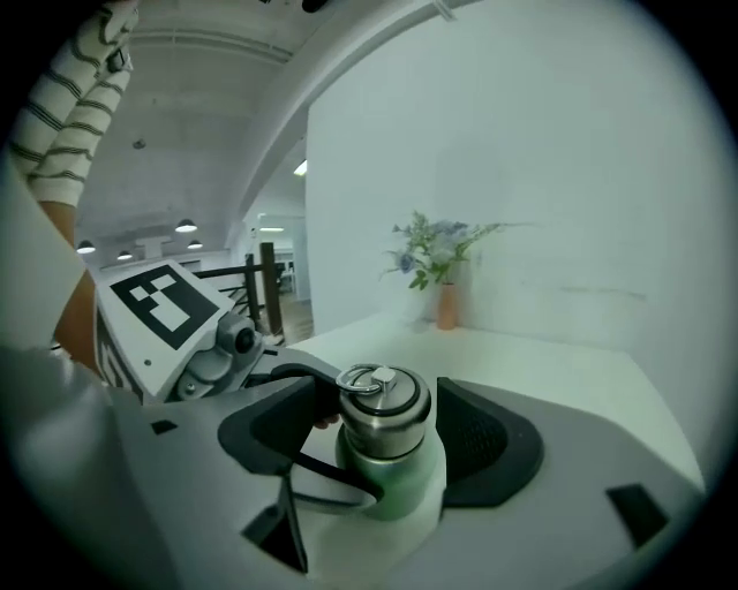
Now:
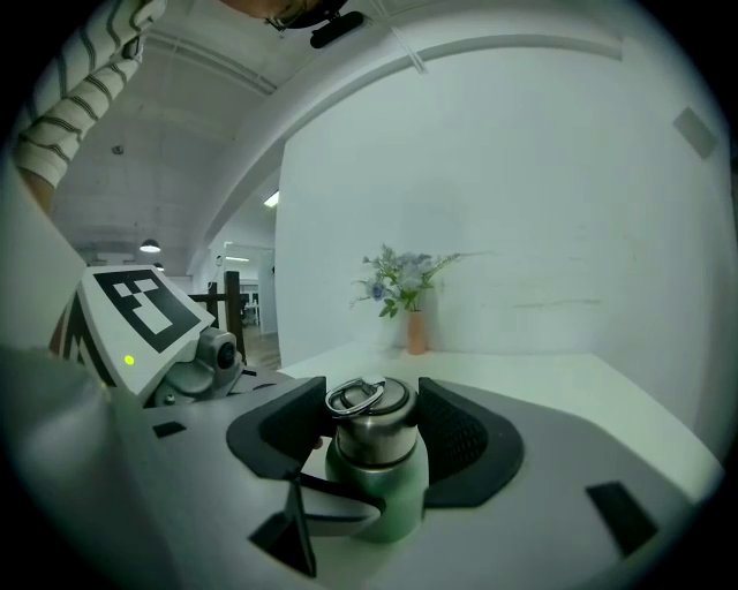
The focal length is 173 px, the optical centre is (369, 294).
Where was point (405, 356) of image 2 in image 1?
[433, 330]
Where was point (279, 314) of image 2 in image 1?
[312, 282]
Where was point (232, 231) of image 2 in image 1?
[265, 202]
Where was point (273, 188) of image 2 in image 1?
[301, 157]
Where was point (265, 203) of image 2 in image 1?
[295, 172]
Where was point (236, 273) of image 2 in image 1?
[271, 244]
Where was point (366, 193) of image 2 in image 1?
[395, 155]
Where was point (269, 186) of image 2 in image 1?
[297, 153]
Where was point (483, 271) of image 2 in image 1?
[524, 245]
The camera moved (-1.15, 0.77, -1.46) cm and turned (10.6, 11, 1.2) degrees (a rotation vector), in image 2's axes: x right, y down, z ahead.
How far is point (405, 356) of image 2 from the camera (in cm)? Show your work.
In image 1: (433, 330)
Lens distortion: small
With the camera's turn undone = (433, 330) rotated by (-10.6, -11, -1.2) degrees = (401, 361)
Shift in y = 361 - 356 = 5 px, too small to triangulate
Depth ≈ 48.5 cm
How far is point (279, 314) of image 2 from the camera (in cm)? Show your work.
In image 1: (312, 282)
Lens distortion: small
With the camera's turn undone = (312, 282) rotated by (-10.6, -11, -1.2) degrees = (272, 316)
Shift in x = 272 - 279 = -7 px, too small to triangulate
Depth ≈ 98.1 cm
